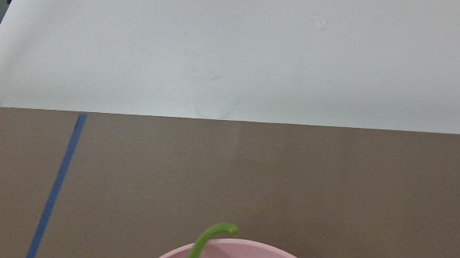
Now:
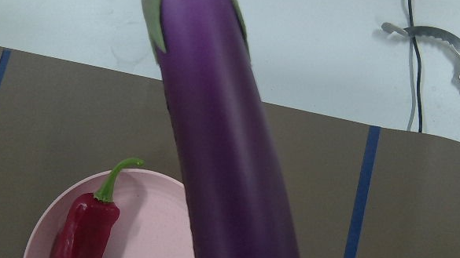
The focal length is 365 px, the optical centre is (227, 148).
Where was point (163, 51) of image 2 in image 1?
moved
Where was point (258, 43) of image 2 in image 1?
[371, 75]
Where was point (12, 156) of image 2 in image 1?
[81, 232]
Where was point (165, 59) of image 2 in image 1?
moved
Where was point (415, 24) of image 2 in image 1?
out of view
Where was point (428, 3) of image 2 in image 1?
out of view
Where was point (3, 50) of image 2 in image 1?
[79, 114]
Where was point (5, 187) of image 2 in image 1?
out of view
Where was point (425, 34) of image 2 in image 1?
out of view
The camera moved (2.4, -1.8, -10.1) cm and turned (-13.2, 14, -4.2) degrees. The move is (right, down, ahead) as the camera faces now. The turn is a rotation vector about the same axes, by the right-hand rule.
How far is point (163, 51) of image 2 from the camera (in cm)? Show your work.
Match in image 1: it moved, so can't triangulate
Depth ~ 11.2 cm
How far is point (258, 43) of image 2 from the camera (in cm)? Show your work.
Match in image 1: (371, 75)
Lens distortion: small
With the camera's turn undone = (371, 75) rotated by (13.2, -14, 4.2) degrees = (289, -2)
Parallax in y = -2 - 43 = -45 px
Pixels from centre = -2 - 148 = -150 px
Depth = (focal length * move down - pixels from centre * move ahead) / parallax = (365 * (-1.8) - (-150) * (-10.1)) / (-45) = (-657 - 1515) / (-45) = -2172 / (-45) = 48.3 cm
